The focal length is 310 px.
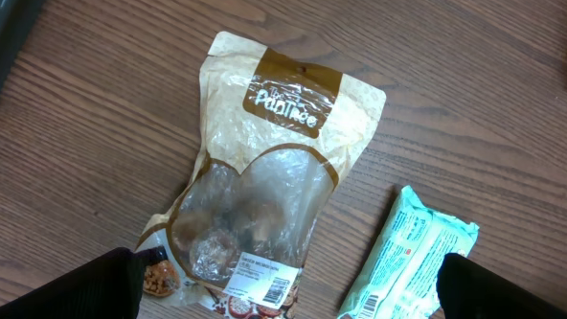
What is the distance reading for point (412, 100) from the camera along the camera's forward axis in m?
0.280

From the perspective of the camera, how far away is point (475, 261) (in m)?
0.287

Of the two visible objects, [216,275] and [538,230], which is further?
[538,230]

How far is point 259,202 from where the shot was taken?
242mm

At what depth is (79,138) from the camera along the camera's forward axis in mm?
262

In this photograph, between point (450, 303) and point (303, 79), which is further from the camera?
point (303, 79)

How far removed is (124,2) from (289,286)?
0.272 m

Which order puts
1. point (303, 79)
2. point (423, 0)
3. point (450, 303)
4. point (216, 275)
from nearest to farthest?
point (450, 303) → point (216, 275) → point (303, 79) → point (423, 0)

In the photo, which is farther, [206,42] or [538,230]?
[538,230]

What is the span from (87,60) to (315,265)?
263mm

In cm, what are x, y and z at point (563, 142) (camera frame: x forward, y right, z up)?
(29.0, 26.7, 1.6)

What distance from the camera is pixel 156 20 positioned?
0.866 feet

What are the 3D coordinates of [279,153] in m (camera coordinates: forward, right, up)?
(0.251, -0.003, 0.005)

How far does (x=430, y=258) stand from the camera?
0.845 ft

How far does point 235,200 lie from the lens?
0.778ft

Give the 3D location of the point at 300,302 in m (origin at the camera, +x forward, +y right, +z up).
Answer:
(0.277, 0.015, -0.127)

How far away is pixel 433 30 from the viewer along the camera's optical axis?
0.918ft

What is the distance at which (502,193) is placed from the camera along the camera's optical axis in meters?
0.287

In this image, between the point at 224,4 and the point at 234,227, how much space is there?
0.619 ft

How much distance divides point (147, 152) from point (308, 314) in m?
0.200

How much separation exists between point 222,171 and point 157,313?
0.143m

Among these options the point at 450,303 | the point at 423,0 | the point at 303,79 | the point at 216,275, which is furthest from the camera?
the point at 423,0

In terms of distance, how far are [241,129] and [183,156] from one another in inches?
2.45
